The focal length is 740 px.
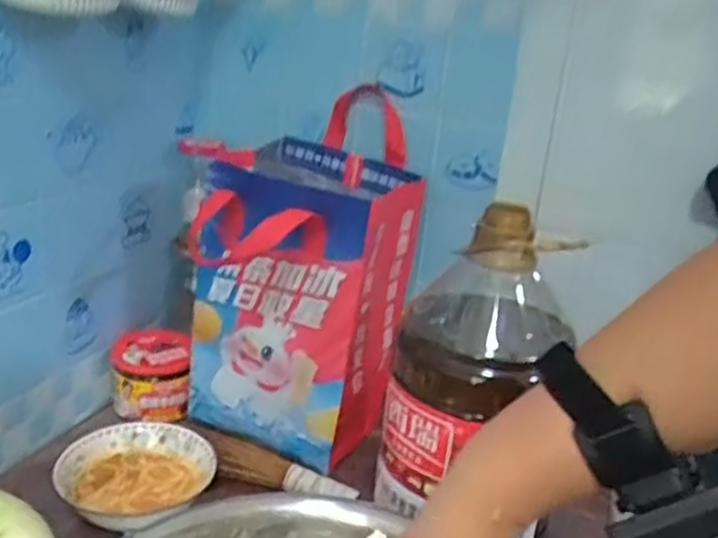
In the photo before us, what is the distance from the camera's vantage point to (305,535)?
551mm

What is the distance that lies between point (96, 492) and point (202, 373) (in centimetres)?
15.6

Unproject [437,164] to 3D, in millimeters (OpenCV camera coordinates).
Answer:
(80, -107, 759)

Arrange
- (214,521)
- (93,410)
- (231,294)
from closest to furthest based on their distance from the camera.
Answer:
(214,521), (231,294), (93,410)

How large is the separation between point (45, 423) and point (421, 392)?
0.386 meters

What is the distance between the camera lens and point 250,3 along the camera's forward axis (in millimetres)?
759

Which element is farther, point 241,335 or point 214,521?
point 241,335

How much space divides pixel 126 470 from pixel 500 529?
444 mm

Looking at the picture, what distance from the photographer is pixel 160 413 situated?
781mm

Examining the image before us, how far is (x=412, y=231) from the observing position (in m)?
0.722

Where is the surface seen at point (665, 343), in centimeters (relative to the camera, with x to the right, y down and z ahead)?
(13.5, 3.3, 32.8)

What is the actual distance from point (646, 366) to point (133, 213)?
59.3 cm

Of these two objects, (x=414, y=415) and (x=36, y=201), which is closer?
(x=414, y=415)

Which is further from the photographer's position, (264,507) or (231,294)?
(231,294)

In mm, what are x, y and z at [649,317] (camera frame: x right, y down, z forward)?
(133, 22, 341)

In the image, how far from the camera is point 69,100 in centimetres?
67.5

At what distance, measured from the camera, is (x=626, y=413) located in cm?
33.7

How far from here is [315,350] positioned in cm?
70.4

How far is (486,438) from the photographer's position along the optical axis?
1.218 feet

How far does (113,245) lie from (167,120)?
14.2 cm

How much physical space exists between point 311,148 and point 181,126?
0.503 ft

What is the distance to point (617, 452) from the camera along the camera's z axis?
1.117 feet

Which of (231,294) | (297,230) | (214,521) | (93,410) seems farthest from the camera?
(93,410)
